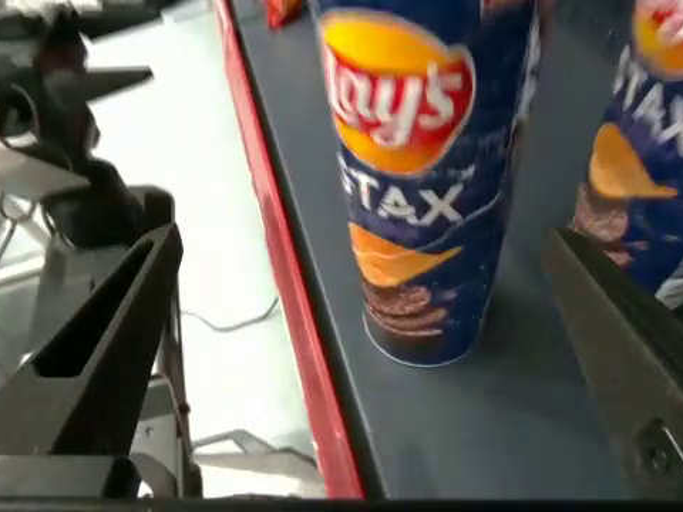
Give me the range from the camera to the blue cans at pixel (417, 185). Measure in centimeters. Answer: It's about 14cm away.
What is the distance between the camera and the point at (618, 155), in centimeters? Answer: About 20cm.
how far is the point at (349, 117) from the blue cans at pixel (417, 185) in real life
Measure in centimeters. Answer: 3cm
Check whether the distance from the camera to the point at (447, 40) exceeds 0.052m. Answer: Yes
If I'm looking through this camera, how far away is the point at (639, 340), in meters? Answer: I'd estimate 0.09m.
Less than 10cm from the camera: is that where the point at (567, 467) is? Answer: No
